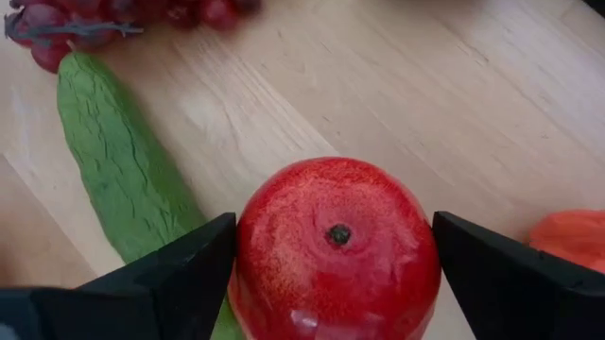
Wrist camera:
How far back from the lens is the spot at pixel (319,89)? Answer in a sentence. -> The camera is separated from the spot at pixel (319,89) by 0.167 metres.
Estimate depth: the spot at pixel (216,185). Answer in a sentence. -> The spot at pixel (216,185) appears at a camera distance of 0.164 metres.
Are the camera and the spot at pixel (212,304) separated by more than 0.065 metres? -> yes
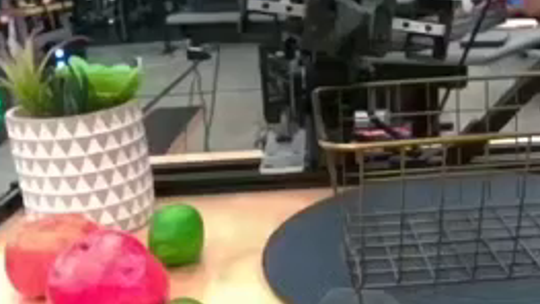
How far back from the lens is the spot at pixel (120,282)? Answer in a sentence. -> The camera is separated from the spot at pixel (120,282) by 0.432 metres.
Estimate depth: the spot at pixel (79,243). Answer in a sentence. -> The spot at pixel (79,243) appears at a camera distance of 0.452 metres.
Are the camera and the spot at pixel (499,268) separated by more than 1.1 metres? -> no
